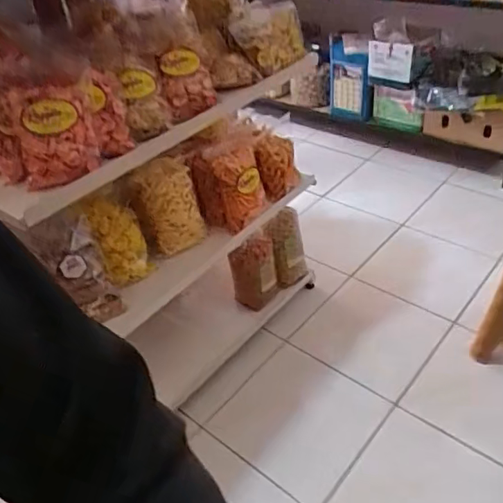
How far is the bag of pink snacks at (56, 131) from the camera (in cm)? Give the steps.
Endpoints: (50, 85), (50, 188)
True size ≈ 19.0 cm
Size in pixels = 188 - 85 = 103 px
Focal length ≈ 520 px
Distance from the camera = focal length × true size / size in pixels = 520 × 19.0 / 103 = 95.9 cm
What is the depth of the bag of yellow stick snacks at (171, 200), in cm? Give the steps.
Endpoints: (151, 160), (179, 252)
True size ≈ 25.1 cm
Size in pixels = √((179 - 151)² + (252 - 160)²) = 96 px
Distance from the camera = focal length × true size / size in pixels = 520 × 25.1 / 96 = 136.0 cm
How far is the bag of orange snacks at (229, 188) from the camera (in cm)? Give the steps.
Endpoints: (216, 144), (240, 230)
True size ≈ 25.3 cm
Size in pixels = √((240 - 216)² + (230 - 144)²) = 89 px
Distance from the camera = focal length × true size / size in pixels = 520 × 25.3 / 89 = 147.8 cm
